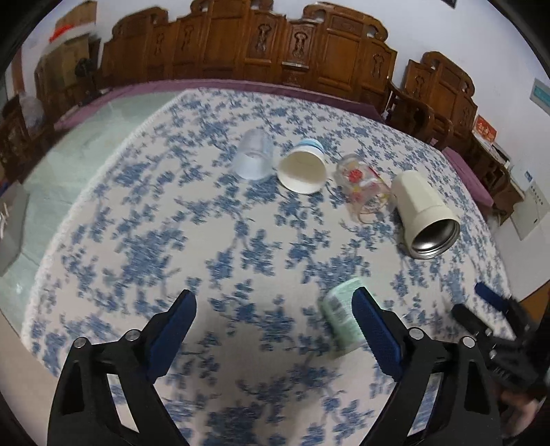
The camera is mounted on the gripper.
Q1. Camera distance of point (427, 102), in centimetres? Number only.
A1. 93.5

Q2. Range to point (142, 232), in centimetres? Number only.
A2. 23.2

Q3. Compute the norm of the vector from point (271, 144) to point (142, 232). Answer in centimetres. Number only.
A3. 22.2

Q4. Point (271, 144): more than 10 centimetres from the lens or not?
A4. yes

